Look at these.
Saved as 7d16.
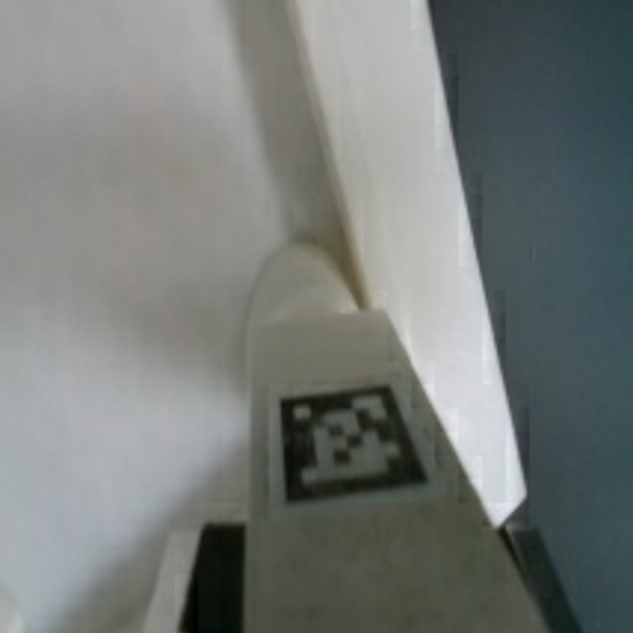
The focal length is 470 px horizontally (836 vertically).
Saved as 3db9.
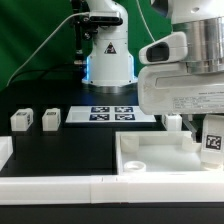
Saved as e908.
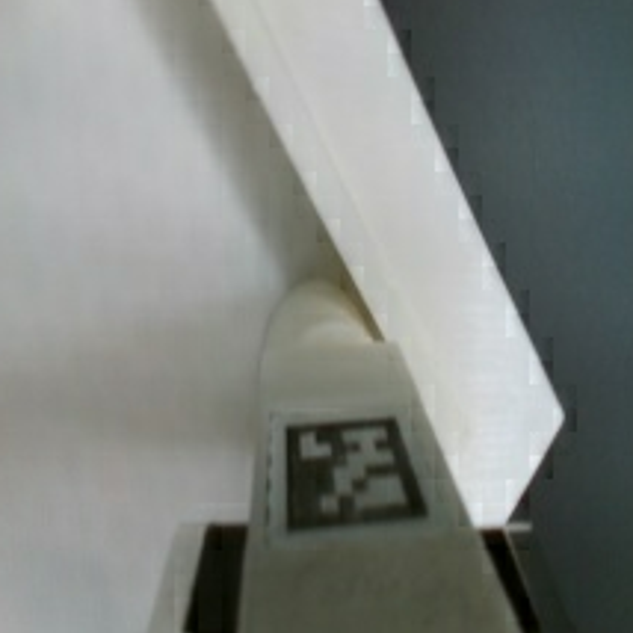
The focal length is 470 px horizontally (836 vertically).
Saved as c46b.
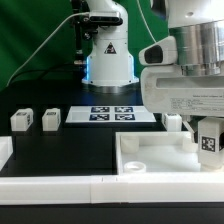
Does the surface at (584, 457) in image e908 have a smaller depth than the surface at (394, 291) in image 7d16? No.
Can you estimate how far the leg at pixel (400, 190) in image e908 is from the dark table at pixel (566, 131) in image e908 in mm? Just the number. 69
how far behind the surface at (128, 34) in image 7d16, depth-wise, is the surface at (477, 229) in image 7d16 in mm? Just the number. 28
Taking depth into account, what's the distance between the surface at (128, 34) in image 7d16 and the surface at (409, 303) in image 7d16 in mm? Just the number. 79
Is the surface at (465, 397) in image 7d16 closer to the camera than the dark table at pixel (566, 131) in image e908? Yes.
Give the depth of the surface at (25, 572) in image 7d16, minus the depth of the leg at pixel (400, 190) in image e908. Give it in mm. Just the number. 29
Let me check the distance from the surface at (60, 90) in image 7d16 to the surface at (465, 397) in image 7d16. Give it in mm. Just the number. 111
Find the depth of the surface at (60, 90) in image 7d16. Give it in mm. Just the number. 117
